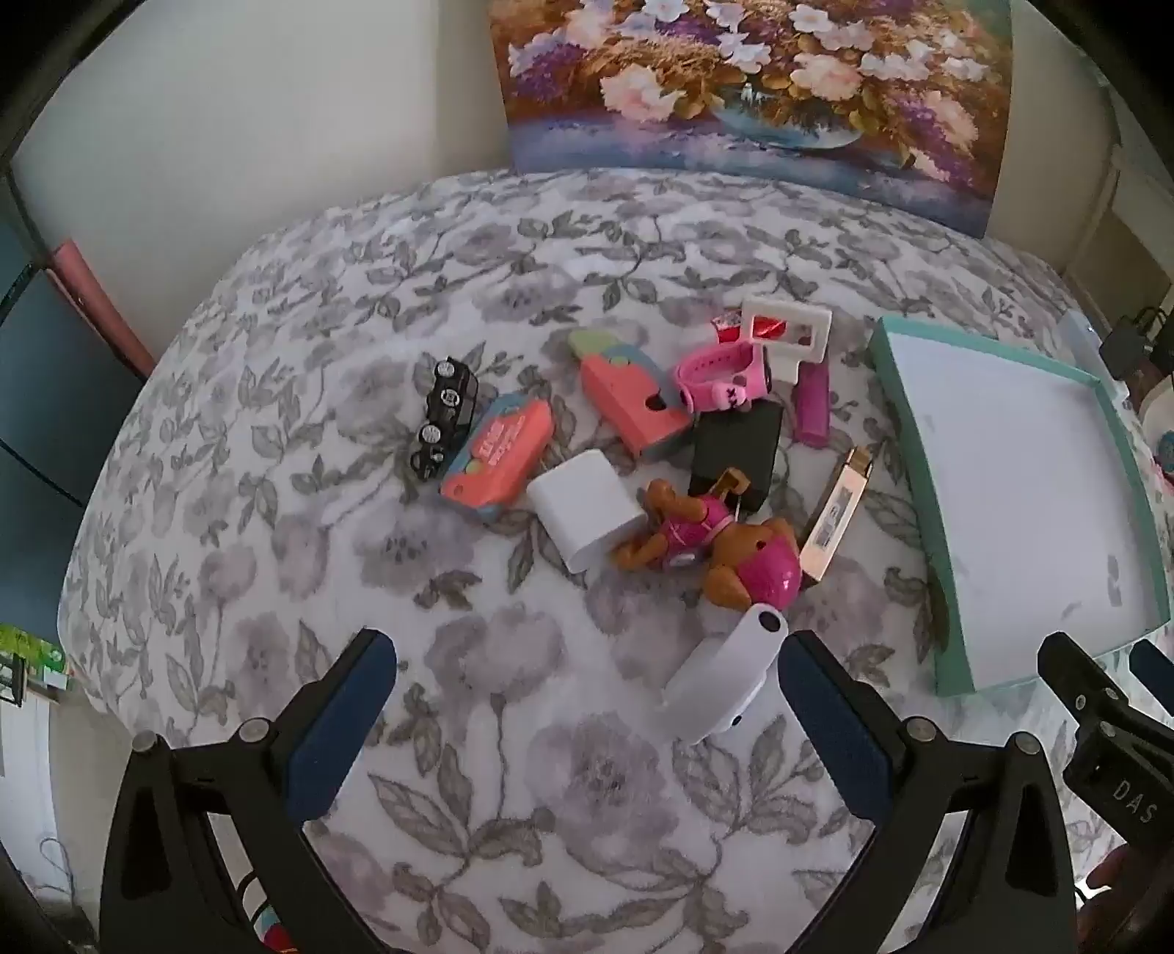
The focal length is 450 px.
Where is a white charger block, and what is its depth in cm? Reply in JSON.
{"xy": [585, 505], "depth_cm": 20.0}
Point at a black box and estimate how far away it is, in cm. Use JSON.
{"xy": [727, 439], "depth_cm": 20.6}
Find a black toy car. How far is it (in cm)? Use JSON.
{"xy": [450, 402], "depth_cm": 23.5}
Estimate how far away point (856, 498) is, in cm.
19.2
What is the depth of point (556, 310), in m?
0.297
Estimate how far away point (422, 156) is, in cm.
46.0
